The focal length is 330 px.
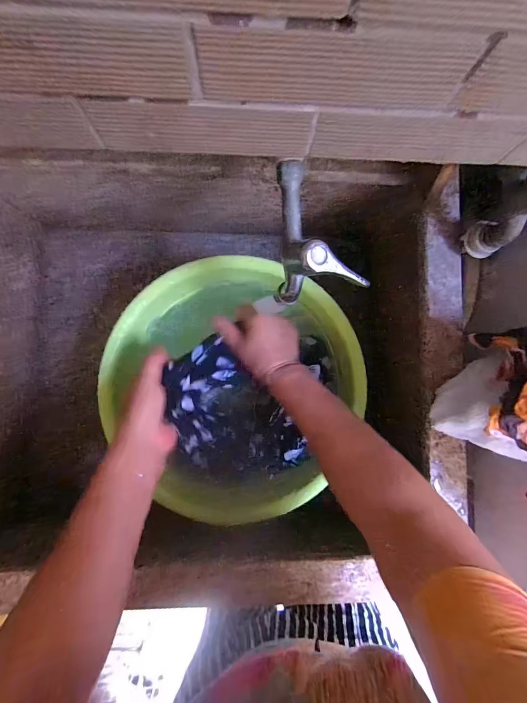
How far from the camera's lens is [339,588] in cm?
34.8

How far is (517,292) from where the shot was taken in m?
0.359

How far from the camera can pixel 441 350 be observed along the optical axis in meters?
0.365

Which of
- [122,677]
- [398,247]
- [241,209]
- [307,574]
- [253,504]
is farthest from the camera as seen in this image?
[122,677]

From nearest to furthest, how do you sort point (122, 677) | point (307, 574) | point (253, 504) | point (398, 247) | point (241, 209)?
point (307, 574) → point (398, 247) → point (253, 504) → point (241, 209) → point (122, 677)

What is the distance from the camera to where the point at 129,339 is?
17.94 inches

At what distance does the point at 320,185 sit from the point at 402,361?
0.790 ft

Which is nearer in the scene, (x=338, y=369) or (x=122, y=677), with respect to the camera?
(x=338, y=369)

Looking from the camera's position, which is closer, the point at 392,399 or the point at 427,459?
the point at 427,459

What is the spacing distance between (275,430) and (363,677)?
281mm

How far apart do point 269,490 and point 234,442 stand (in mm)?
82

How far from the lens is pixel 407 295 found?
1.302ft

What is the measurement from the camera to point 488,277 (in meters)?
0.386

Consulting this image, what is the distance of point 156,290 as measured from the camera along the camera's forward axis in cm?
45.2

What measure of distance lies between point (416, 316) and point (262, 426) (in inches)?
10.13

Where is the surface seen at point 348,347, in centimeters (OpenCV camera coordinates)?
(11.6, -0.6, 45.6)

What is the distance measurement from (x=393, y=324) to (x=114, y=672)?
0.959m

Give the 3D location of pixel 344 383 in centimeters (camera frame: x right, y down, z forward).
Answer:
(11.2, 4.5, 46.3)

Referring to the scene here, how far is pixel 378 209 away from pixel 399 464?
0.285 meters

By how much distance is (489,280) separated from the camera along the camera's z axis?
1.266 feet

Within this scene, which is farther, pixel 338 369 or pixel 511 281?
pixel 338 369

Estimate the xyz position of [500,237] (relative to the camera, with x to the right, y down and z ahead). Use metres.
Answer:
(0.236, -0.113, 0.332)

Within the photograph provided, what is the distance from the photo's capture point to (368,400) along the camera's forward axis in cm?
45.2
